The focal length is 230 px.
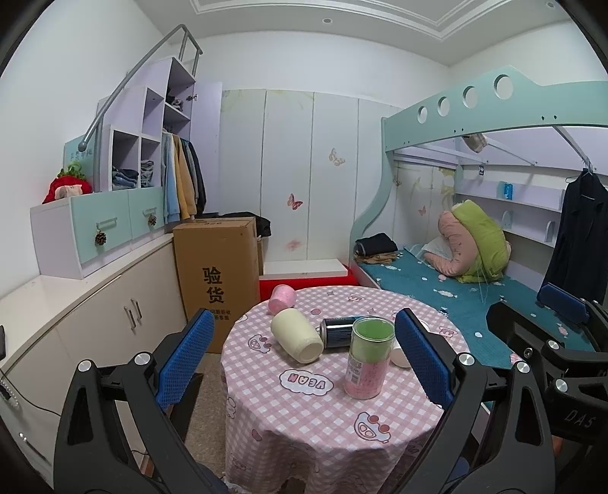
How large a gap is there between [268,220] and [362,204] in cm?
82.6

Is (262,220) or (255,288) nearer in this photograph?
(255,288)

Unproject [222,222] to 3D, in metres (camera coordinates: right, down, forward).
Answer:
(-0.471, -0.128, 1.285)

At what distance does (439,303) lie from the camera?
114.0 centimetres

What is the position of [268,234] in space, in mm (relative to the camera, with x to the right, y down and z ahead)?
(-282, -78, 1800)

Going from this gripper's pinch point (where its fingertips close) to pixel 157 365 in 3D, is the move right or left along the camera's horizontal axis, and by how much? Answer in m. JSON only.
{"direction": "left", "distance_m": 0.054}

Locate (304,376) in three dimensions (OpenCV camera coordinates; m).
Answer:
(0.000, 0.243, 0.382)

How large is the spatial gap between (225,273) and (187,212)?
1.503 feet

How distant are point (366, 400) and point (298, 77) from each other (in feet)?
7.102

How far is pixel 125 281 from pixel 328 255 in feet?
5.319

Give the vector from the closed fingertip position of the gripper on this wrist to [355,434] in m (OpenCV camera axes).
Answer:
(0.075, 0.242, 0.120)

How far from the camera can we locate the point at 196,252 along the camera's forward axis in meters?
1.166

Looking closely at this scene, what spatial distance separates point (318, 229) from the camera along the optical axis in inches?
77.95

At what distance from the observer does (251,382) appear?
0.360m

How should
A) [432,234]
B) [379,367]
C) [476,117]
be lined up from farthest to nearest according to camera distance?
[432,234], [476,117], [379,367]

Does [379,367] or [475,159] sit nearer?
[379,367]

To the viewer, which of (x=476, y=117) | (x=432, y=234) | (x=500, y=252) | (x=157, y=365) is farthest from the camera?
(x=432, y=234)

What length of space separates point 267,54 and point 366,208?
1.685 m

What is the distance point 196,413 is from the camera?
85.8 centimetres

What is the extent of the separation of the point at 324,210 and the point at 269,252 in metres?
0.586

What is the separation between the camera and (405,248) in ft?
6.883

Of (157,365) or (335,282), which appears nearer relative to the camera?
(157,365)

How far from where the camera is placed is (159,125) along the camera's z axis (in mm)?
1077

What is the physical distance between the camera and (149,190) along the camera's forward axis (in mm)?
1034

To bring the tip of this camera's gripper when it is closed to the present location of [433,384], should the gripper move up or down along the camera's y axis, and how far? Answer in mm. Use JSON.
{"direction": "down", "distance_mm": 18}

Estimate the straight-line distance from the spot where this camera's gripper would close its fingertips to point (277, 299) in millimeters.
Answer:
467

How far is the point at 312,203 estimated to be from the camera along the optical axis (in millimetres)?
1920
